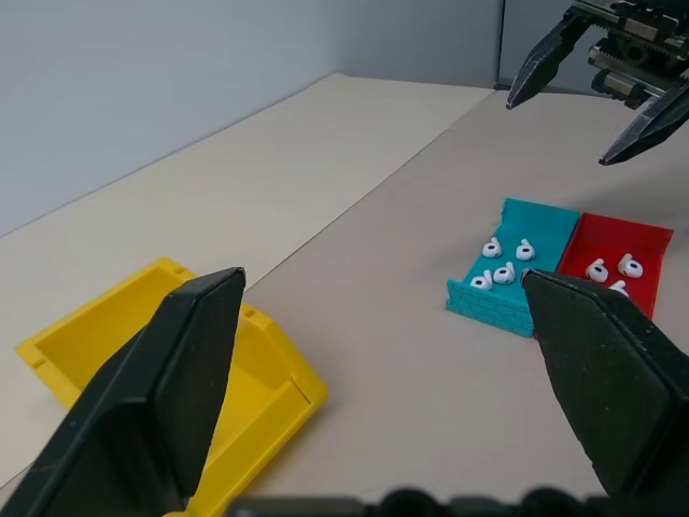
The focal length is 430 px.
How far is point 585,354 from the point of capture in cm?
7.9

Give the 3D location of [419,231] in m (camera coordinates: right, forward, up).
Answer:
(0.075, 0.429, 0.029)

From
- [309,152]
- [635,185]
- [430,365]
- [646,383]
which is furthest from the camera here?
[309,152]

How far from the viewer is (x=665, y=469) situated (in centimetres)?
6.2

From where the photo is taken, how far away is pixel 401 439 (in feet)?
0.844

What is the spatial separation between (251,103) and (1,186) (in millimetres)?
417

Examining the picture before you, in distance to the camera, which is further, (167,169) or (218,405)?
(167,169)

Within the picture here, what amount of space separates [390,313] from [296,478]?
0.476 feet

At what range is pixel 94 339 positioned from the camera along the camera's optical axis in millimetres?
311

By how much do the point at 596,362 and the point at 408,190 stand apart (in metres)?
0.435

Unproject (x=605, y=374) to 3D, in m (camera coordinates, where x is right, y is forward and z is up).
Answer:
(0.045, 0.073, -0.020)

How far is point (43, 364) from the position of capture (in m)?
0.267

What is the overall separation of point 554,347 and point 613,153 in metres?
0.215

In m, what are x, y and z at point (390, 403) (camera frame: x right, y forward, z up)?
(0.030, 0.278, -0.094)

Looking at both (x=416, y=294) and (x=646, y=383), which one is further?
(x=416, y=294)

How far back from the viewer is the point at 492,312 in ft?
1.031

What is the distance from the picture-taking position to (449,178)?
0.503 metres

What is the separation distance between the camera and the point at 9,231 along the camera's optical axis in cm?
54.2

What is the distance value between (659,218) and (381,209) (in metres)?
0.260

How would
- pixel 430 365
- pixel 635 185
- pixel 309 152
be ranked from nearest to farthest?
pixel 430 365 → pixel 635 185 → pixel 309 152

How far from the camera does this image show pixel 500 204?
44.1 cm

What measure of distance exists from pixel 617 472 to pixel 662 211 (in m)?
0.400
